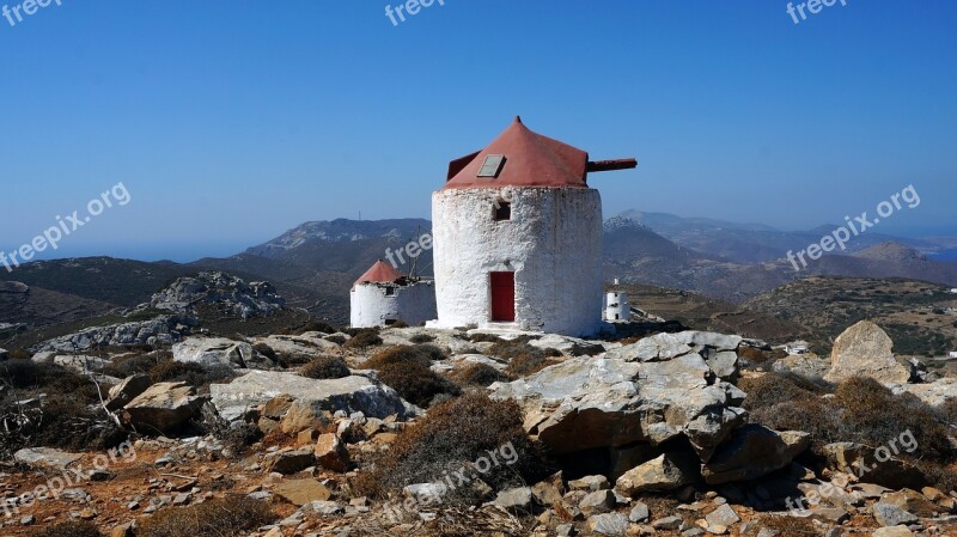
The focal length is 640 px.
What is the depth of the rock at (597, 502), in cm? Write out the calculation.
Edge pixels: (578, 506), (615, 498)
True size ≈ 31.1 cm
Size in the image = sqrt((615 - 578)^2 + (506 - 498)^2) = 38 px
Depth = focal length * true size / size in the image = 640 * 31.1 / 38 = 523.8 cm
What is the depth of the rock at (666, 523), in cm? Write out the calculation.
Edge pixels: (651, 524), (684, 521)
True size ≈ 25.4 cm
Size in the image = sqrt((684 - 651)^2 + (524 - 521)^2) = 33 px
Depth = focal length * true size / size in the image = 640 * 25.4 / 33 = 492.6 cm
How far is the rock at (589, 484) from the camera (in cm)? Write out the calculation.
Edge pixels: (568, 488), (608, 480)
True size ≈ 35.3 cm
Size in the image = sqrt((608 - 568)^2 + (488 - 480)^2) = 41 px
Depth = focal length * true size / size in the image = 640 * 35.3 / 41 = 551.0 cm
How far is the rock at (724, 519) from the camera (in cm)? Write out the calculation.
Edge pixels: (707, 531), (733, 509)
True size ≈ 26.8 cm
Size in the image = sqrt((733 - 707)^2 + (531 - 509)^2) = 34 px
Depth = focal length * true size / size in the image = 640 * 26.8 / 34 = 504.5 cm
